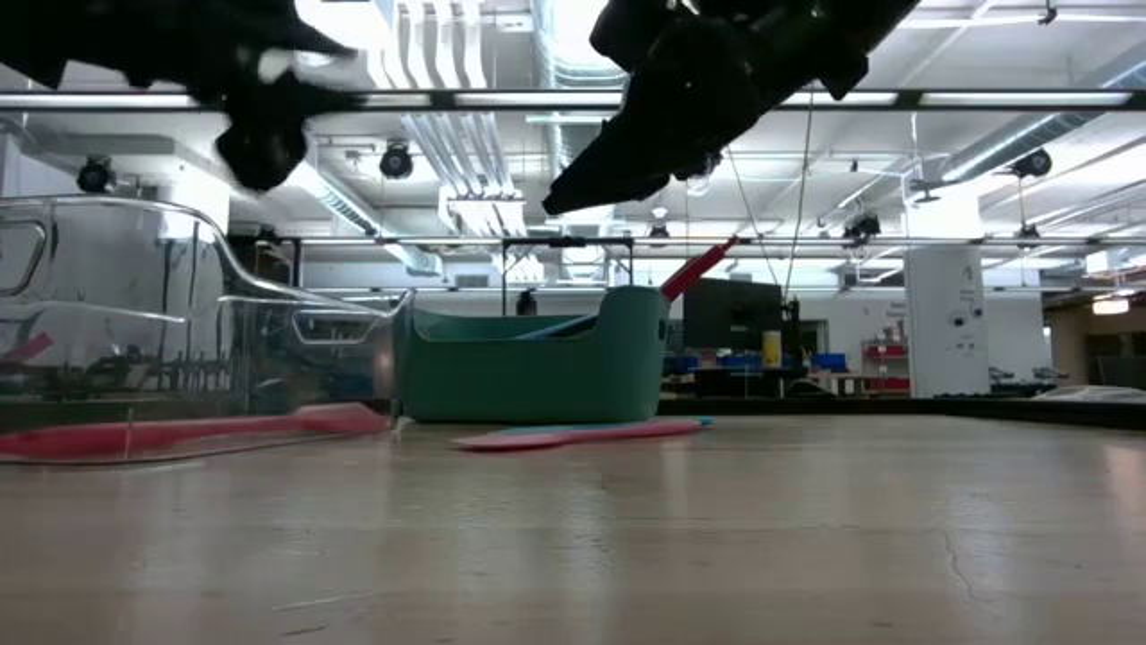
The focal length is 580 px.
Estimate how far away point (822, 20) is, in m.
0.351
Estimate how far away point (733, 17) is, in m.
0.380
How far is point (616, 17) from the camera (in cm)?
33.7
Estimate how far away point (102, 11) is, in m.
0.331
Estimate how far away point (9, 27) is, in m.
0.350
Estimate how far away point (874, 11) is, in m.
0.359
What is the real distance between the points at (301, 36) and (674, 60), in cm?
21.2
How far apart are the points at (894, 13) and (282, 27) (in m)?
0.364
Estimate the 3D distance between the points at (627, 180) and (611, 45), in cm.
10.8
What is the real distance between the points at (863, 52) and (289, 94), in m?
0.360
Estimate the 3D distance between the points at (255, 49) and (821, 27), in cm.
37.9
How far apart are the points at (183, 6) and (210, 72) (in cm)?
5.0
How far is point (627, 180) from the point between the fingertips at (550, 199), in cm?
5.6
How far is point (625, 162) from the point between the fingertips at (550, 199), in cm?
5.7
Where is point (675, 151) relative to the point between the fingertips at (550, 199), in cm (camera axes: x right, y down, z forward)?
6.9, -1.7, -4.2
